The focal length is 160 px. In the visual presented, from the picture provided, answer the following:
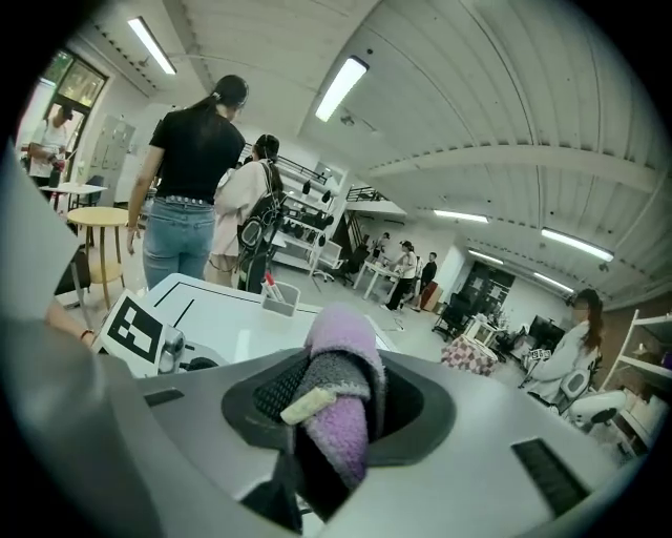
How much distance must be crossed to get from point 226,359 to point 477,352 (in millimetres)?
1945

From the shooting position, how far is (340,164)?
341.3cm

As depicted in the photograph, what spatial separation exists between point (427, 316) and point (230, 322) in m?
5.024

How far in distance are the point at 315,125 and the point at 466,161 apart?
2712 millimetres

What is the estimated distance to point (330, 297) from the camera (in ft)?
9.429

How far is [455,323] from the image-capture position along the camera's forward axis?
3.018 meters

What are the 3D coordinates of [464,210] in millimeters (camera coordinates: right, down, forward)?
(2979, -1439, 3064)

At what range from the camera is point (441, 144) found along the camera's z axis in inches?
66.15

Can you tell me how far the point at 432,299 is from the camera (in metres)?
4.779

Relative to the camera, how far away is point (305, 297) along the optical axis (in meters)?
2.496

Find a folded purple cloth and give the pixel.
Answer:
(347, 347)

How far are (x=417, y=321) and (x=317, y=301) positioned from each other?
2554mm

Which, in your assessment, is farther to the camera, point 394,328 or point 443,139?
point 394,328

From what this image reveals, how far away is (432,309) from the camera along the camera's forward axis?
498.8cm

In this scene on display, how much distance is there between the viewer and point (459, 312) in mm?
3068

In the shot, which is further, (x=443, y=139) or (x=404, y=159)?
(x=404, y=159)

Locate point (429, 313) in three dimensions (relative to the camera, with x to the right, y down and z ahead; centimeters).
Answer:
(298.2, 139.9, 472.0)

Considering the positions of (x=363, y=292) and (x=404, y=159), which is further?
(x=363, y=292)
